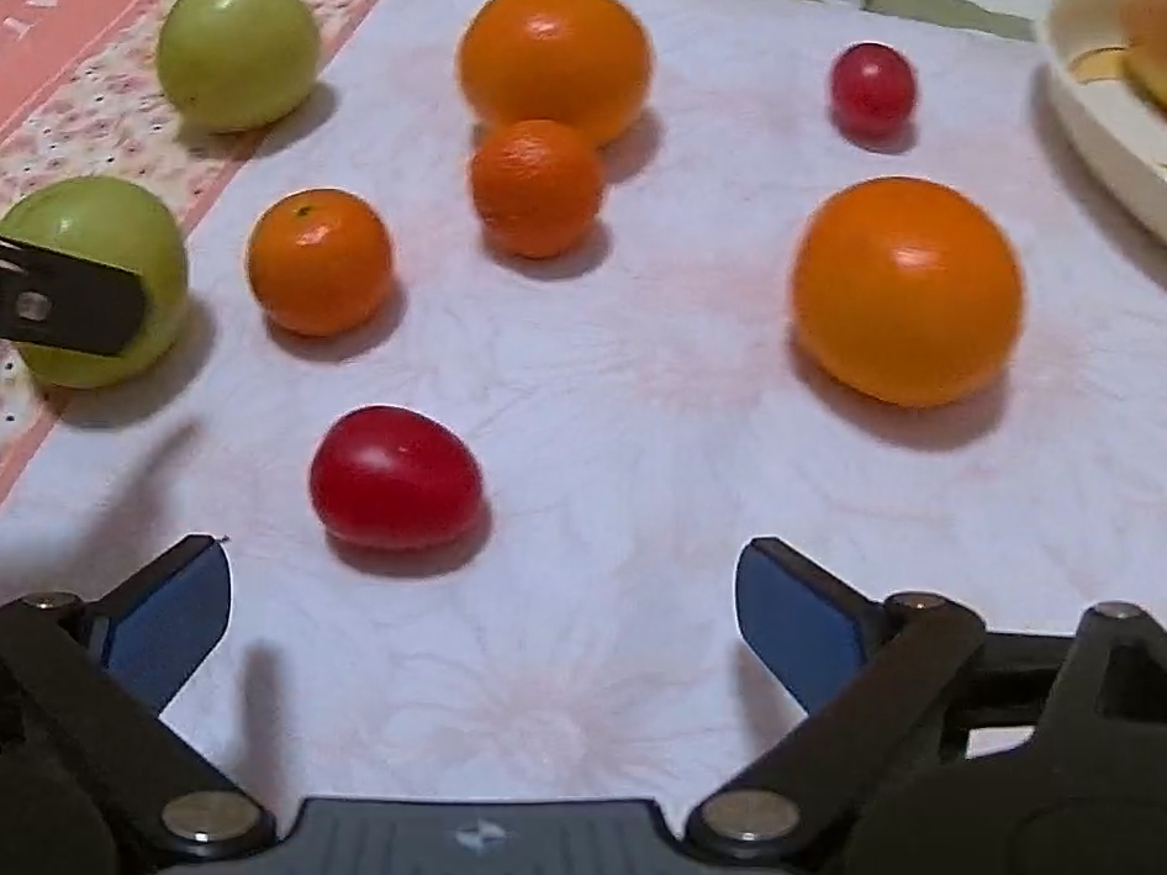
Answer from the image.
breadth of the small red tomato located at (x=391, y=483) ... 3.4 centimetres
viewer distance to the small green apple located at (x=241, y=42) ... 27.1 centimetres
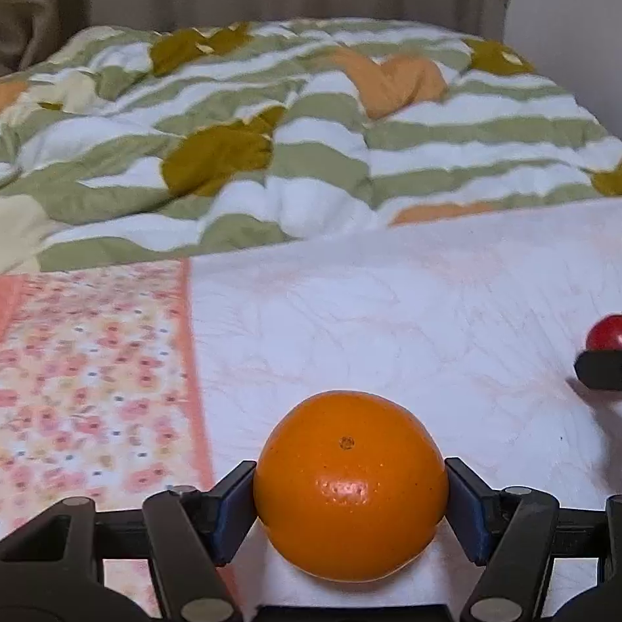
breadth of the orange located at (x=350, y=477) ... 5.2 centimetres
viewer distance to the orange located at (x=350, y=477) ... 12.1 centimetres
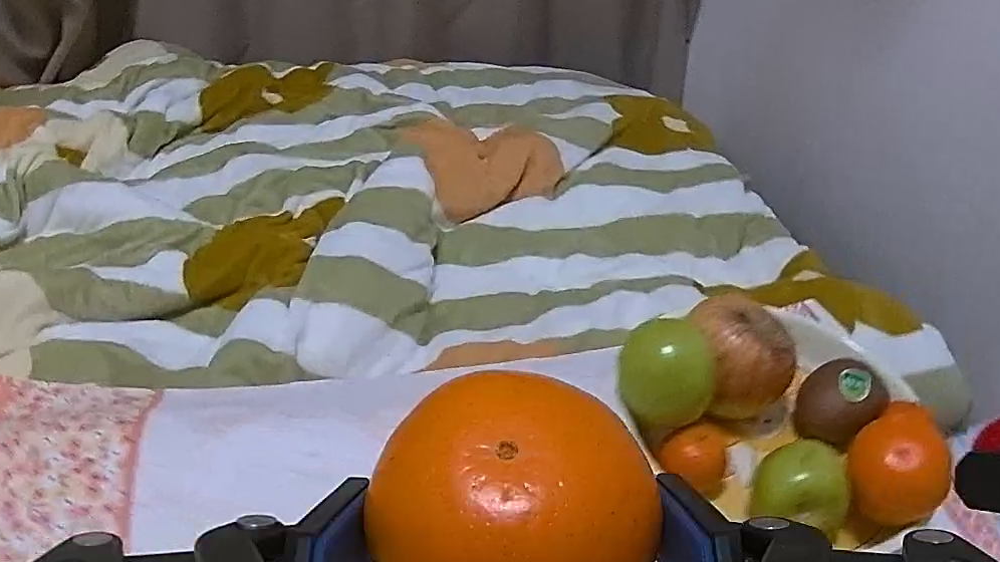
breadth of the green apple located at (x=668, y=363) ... 5.0 centimetres
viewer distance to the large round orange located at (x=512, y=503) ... 12.0 centimetres
